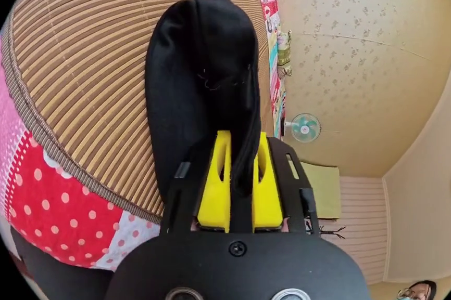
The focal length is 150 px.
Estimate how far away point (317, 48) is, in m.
1.39
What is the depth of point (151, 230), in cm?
18.7
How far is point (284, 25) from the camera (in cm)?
129.6
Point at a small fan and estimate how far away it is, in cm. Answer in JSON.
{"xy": [304, 128], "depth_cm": 188.3}
